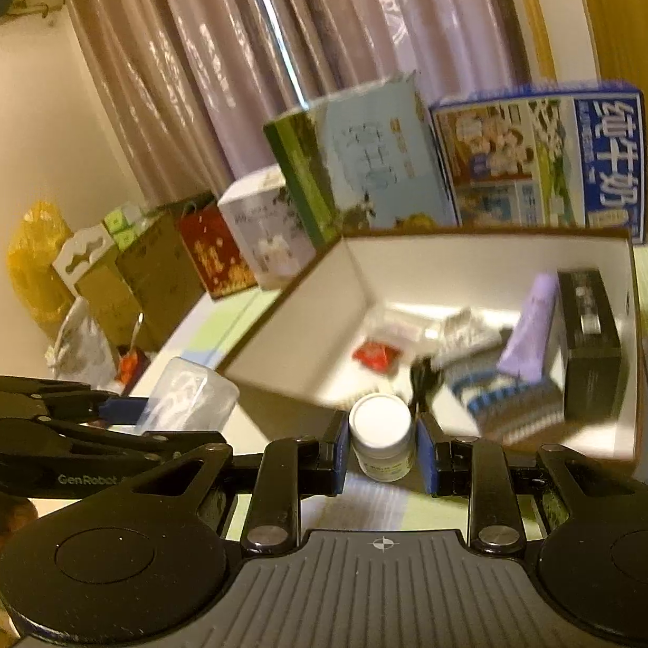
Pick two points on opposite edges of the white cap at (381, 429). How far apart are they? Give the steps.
Physical size ≈ 2.3 cm
Opposite edges: (374, 393), (387, 457)
Apparent size = √((387 - 374)² + (457 - 393)²) = 65 px
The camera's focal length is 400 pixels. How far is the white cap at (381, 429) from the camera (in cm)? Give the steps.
Depth = focal length · physical size / apparent size = 400 · 2.3 / 65 = 14.2 cm
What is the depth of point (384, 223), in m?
0.53
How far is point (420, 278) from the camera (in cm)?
47.2
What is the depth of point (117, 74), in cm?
123.7
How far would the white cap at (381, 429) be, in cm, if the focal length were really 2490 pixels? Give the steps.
Depth = focal length · physical size / apparent size = 2490 · 2.3 / 65 = 88.1 cm
